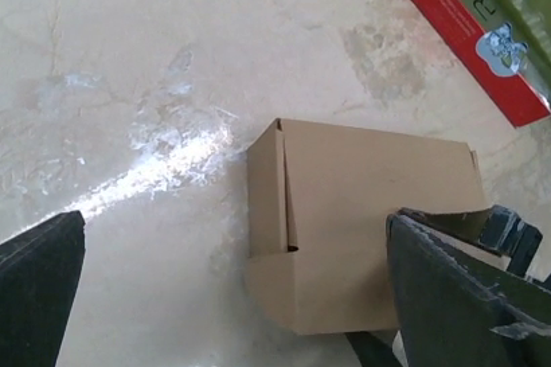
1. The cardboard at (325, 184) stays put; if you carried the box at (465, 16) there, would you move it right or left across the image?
left
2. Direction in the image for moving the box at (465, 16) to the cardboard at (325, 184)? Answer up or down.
down
